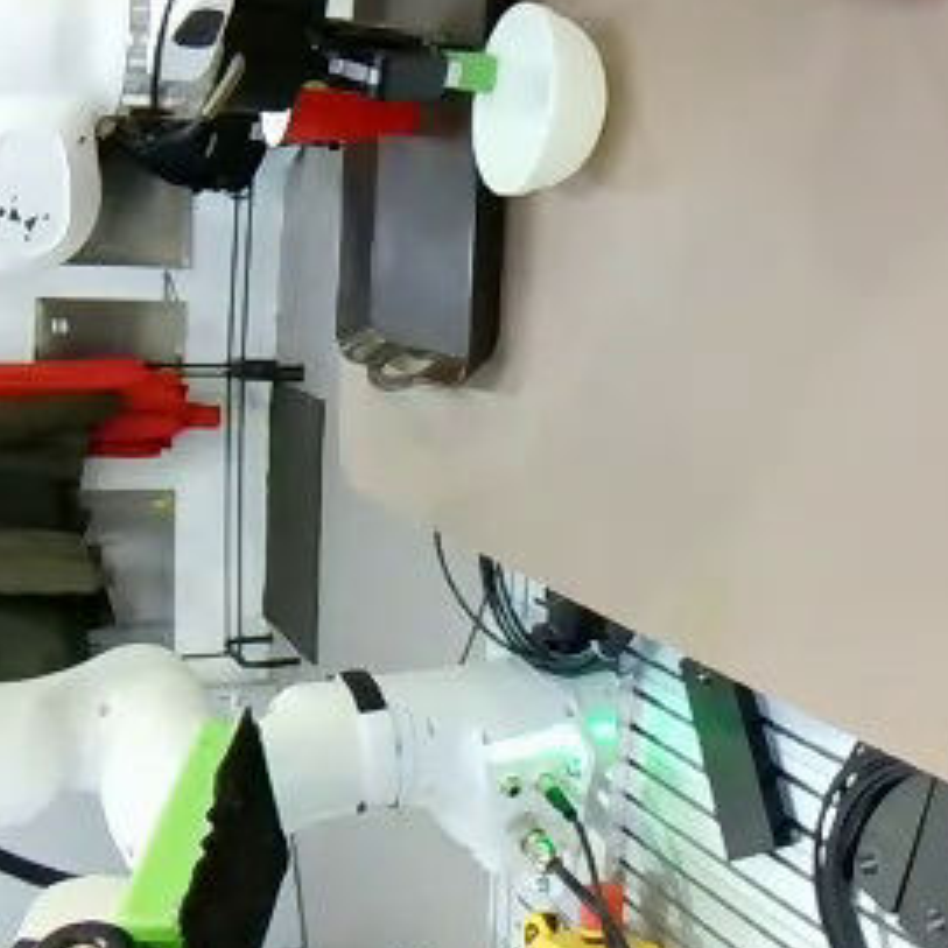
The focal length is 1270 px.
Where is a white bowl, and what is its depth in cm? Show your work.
Location: (536, 124)
Edge pixels: (540, 8), (540, 187)
Span in the image = 187 - 8 = 179 px
Real span ≈ 10.3 cm
Depth = focal length * real span / span in the image = 1270 * 10.3 / 179 = 73.1 cm
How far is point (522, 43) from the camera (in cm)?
72.1
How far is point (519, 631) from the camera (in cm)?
105.9
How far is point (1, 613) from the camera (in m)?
3.81
